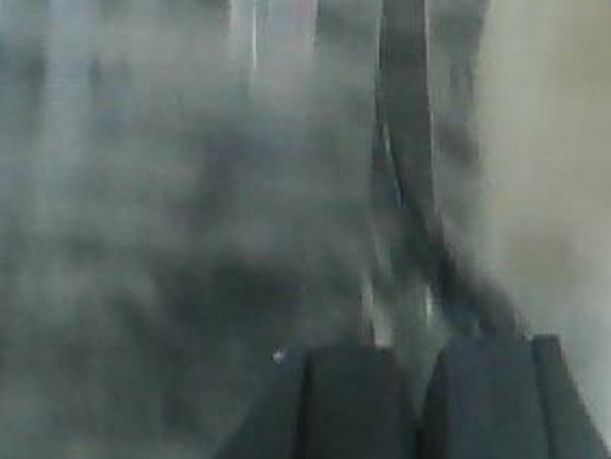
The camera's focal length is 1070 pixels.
Operator: What distance is the spot at pixel (141, 202) from the camera at? Measure in cm.
Robot: That's 26.1 cm.
Operator: between the spot at pixel (57, 284) and the spot at pixel (265, 174) which is further from camera
Robot: The spot at pixel (265, 174) sits farther back.
Operator: I'd like to know which is nearer the camera: the spot at pixel (525, 392) or the spot at pixel (343, 297).
Robot: That would be the spot at pixel (525, 392).
